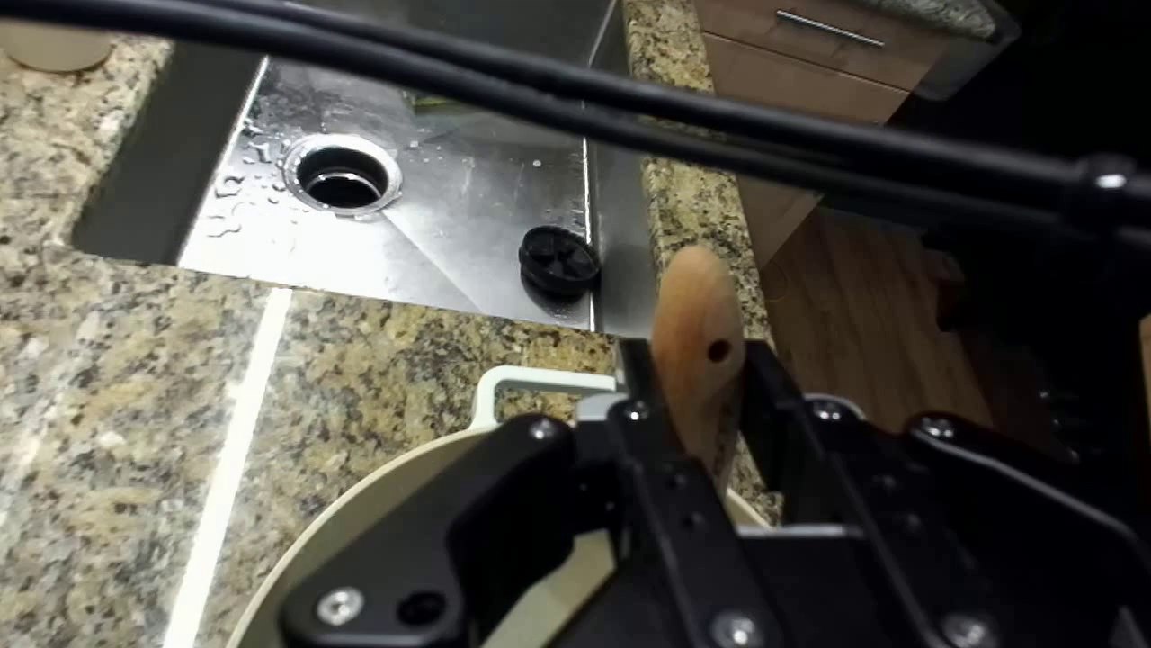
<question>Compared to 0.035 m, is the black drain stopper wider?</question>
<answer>Yes</answer>
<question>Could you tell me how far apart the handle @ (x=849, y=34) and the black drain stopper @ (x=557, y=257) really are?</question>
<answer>0.747 m</answer>
